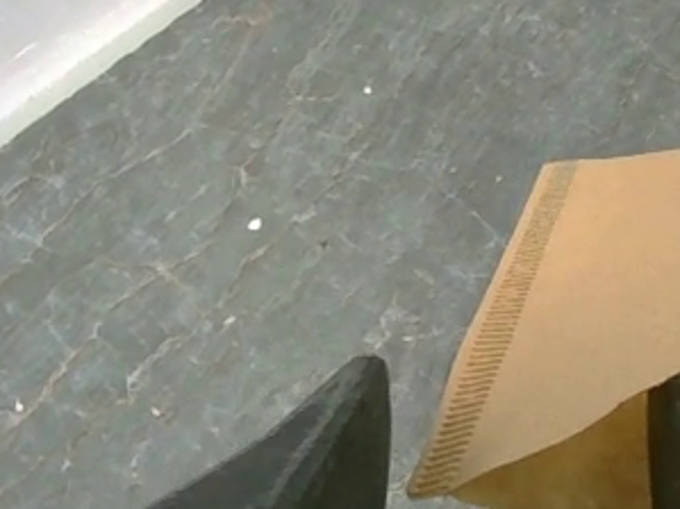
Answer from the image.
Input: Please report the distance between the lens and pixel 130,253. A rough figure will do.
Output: 23 inches.
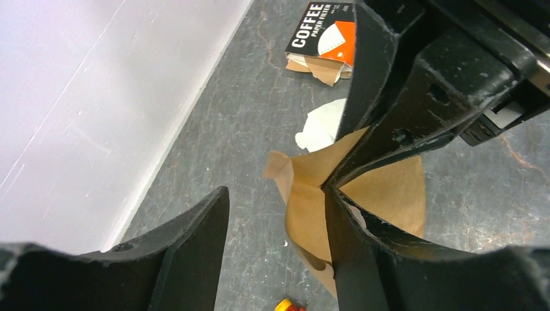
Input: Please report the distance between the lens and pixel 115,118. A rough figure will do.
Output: 22 inches.
